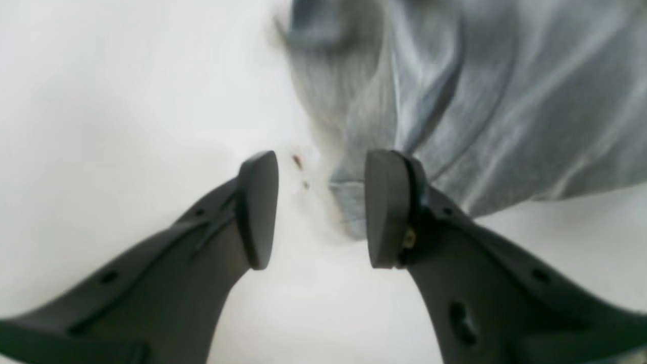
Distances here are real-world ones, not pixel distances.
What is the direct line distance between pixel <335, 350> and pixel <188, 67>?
22.3 cm
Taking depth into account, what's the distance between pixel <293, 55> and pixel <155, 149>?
12.0 cm
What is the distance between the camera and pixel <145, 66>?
20.6 cm
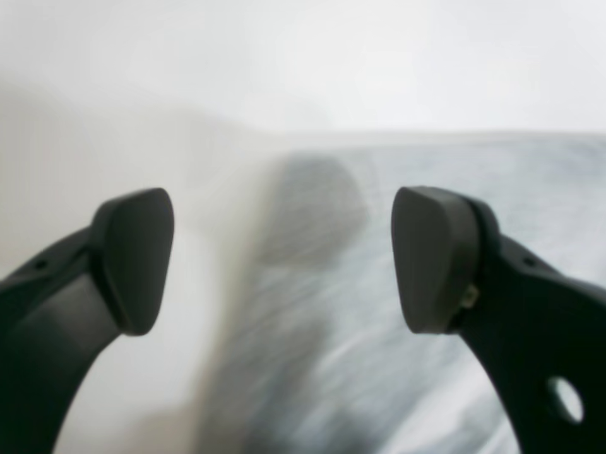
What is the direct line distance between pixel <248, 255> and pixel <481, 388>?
12.6 cm
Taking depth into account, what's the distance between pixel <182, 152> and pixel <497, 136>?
13.2 cm
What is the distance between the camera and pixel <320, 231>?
14.1 cm
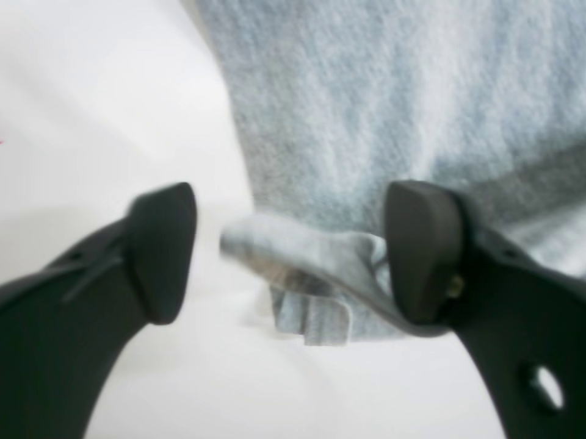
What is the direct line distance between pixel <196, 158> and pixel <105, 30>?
8.6 cm
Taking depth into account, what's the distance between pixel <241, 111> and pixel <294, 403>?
17.0 cm
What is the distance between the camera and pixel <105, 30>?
18.4 cm
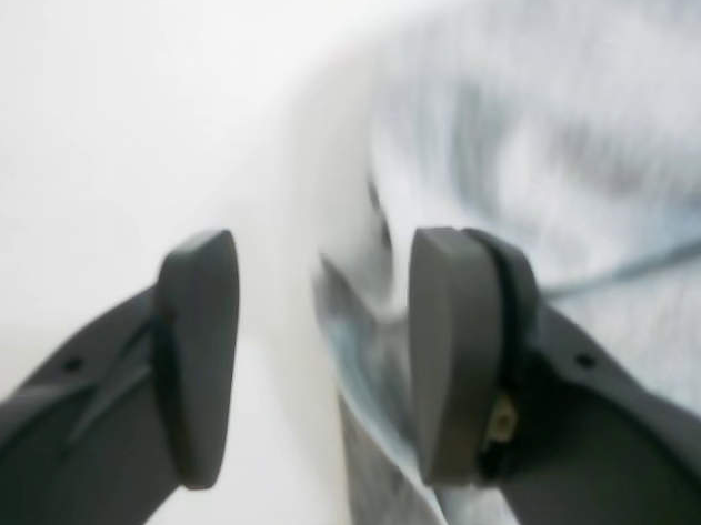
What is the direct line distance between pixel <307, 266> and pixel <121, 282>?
7.5 cm
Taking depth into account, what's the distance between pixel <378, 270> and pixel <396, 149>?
4.2 cm
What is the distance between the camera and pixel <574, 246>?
20.0 cm
